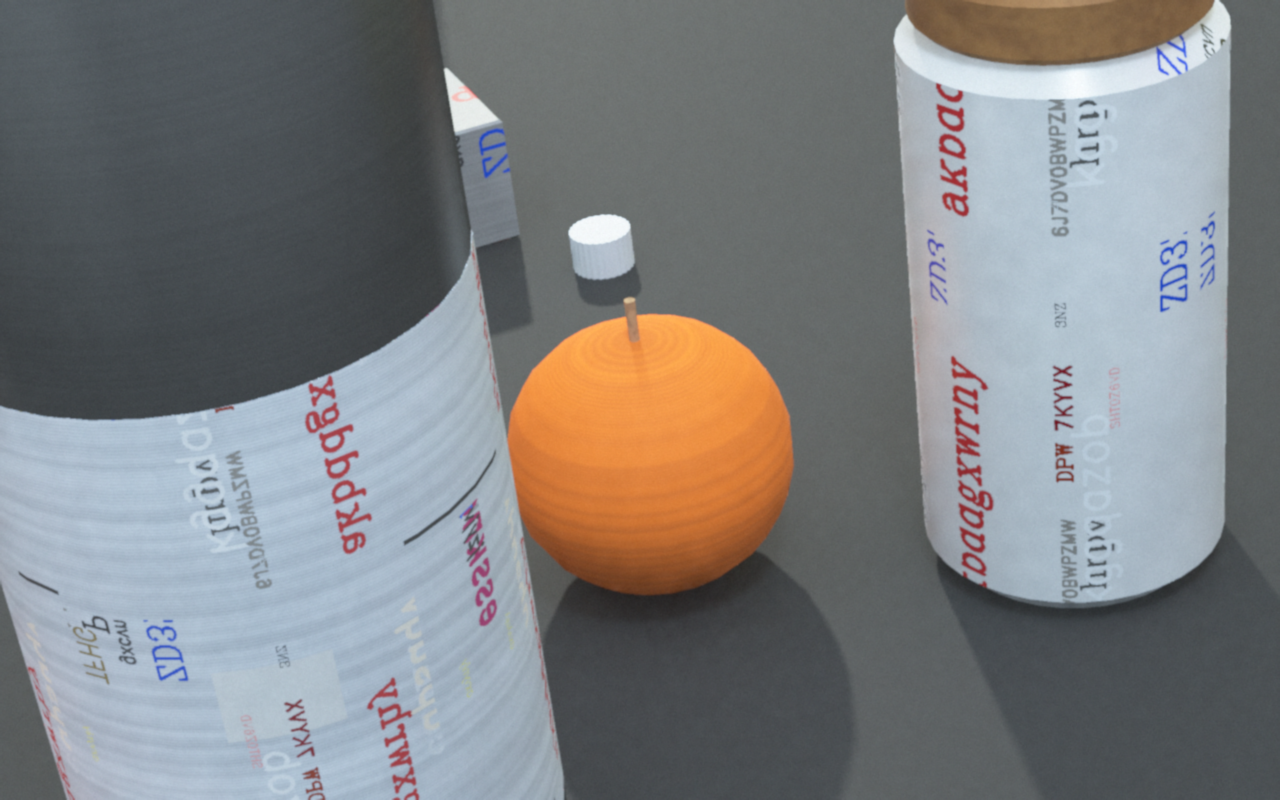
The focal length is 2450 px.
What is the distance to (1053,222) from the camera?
49.3cm

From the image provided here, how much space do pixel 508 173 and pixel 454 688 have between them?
1.120ft

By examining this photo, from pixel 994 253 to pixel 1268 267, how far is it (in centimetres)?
19.5

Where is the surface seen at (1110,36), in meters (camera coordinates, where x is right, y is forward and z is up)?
(0.091, 0.474, 0.070)

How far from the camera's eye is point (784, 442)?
55.4cm

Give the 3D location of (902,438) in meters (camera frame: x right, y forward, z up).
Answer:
(0.066, 0.617, -0.010)

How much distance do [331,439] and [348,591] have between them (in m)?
0.027

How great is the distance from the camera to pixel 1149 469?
52.5 cm

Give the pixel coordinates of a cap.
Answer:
(601, 247)

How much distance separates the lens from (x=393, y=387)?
372 millimetres

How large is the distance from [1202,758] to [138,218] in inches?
10.38

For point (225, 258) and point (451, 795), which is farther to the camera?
point (451, 795)

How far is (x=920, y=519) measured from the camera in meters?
0.586

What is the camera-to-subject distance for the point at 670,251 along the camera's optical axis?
28.21 inches

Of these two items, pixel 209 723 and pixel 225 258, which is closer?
pixel 225 258

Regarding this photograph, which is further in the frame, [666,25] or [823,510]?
[666,25]

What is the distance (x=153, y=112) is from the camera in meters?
0.334

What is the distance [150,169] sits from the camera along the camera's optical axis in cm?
33.8
